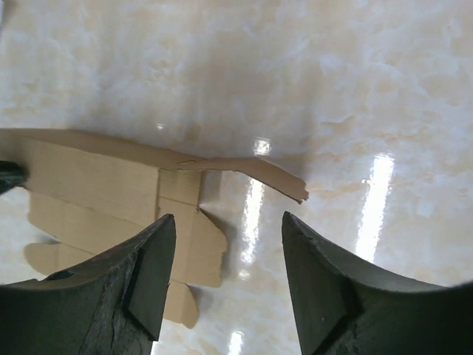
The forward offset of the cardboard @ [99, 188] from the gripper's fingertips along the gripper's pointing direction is 2.3 in.
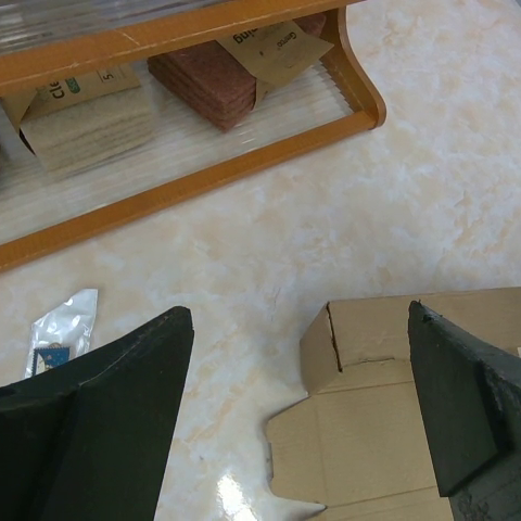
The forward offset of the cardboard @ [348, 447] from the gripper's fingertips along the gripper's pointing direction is 1.2 in.
